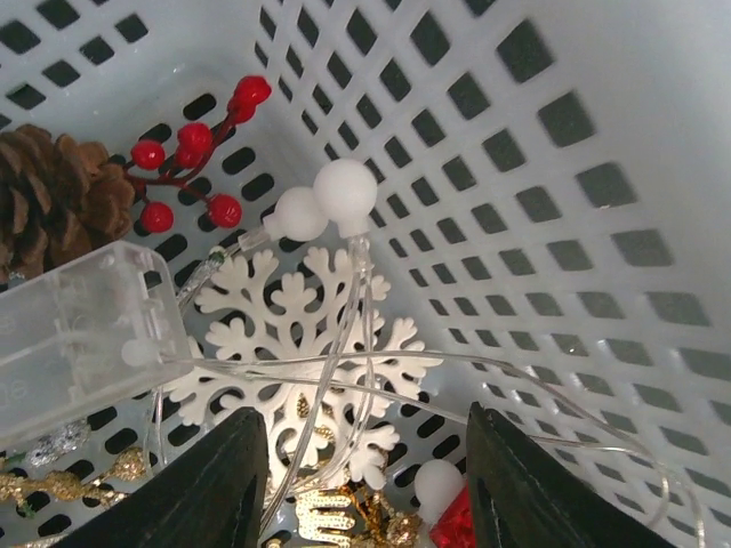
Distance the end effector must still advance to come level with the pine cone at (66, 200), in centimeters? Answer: That'd be 2.8 centimeters.
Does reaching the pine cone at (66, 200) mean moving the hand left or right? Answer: It's left for the pine cone at (66, 200).
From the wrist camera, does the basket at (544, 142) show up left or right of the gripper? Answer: Right, as far as I can tell.
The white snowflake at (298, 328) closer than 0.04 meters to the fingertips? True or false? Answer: False.
